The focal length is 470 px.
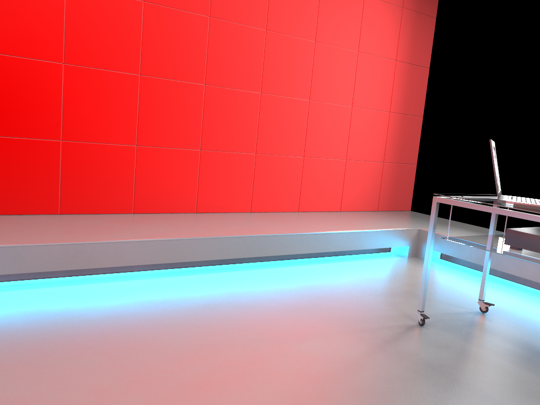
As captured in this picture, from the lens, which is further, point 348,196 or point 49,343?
point 348,196

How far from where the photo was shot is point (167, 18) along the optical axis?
3.35 metres

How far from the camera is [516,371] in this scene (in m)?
2.00

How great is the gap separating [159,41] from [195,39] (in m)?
0.28

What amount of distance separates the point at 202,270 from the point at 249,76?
165 cm

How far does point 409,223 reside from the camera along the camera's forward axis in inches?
164

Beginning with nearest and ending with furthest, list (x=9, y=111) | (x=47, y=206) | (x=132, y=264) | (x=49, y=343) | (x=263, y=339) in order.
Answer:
(x=49, y=343) < (x=263, y=339) < (x=132, y=264) < (x=9, y=111) < (x=47, y=206)

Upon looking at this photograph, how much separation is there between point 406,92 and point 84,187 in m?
3.22

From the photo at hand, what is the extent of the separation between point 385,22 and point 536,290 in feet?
8.86

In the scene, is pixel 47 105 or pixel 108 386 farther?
pixel 47 105

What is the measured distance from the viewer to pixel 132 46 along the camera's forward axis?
3.25 m

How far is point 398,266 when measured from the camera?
363 centimetres

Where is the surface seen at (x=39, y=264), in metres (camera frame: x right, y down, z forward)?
(-1.19, 0.32, 2.42)

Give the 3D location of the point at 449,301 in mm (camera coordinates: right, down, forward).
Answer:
(1104, 608, 2875)

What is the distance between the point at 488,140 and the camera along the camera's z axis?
14.1 ft

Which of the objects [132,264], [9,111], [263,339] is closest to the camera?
[263,339]

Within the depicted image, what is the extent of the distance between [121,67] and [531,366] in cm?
298

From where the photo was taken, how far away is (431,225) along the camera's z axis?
2370 mm

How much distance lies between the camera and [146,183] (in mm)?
3462

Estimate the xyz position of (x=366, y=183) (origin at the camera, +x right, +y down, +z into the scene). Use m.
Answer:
(0.96, -0.19, 4.64)

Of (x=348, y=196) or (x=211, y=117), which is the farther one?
(x=348, y=196)

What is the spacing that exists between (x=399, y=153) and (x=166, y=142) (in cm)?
249

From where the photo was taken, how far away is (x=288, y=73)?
3.95m
